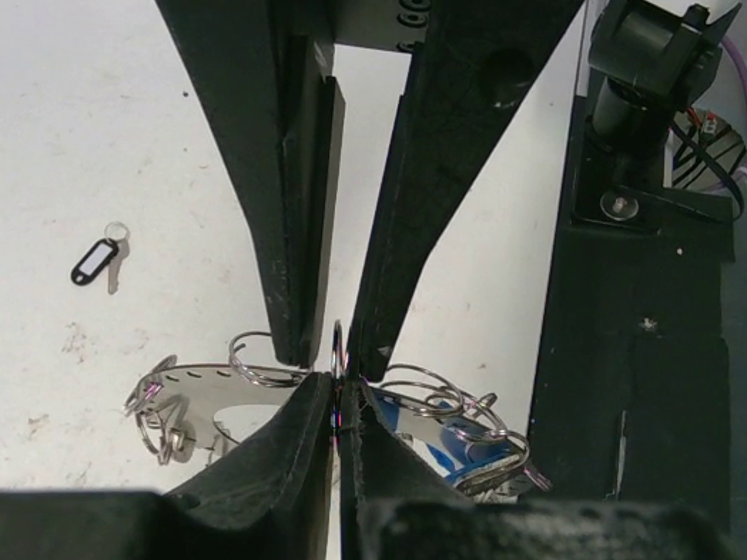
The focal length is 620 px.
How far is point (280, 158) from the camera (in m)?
0.107
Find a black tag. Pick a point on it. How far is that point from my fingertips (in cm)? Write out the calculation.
Where the fingertips would meet: at (338, 387), depth ≈ 14.9 cm
Black tag: at (100, 252), depth ≈ 51.8 cm
Forward = object depth - fingertip depth = 51.8 - 14.9 = 36.9 cm
Right of the fingertips ≈ -21.3 cm
Down from the fingertips ≈ -7.1 cm
Total distance = √(forward² + right² + down²) = √(36.9² + (-21.3)² + (-7.1)²) = 43.2 cm
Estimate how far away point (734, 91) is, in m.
0.558
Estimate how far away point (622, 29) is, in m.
0.418
